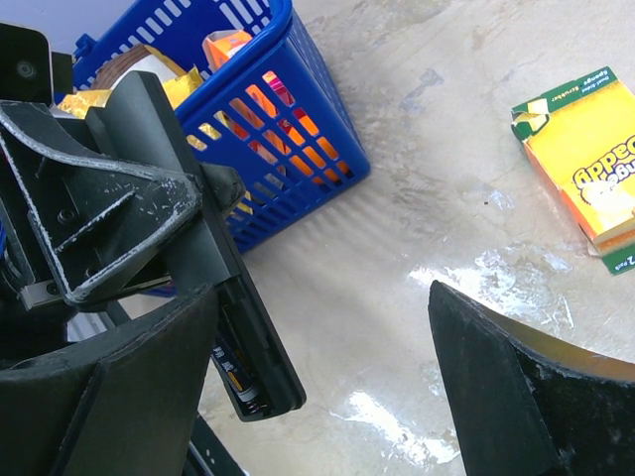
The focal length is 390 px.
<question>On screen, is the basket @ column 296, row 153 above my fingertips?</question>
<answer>yes</answer>
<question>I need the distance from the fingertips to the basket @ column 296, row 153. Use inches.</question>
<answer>9.0 inches</answer>
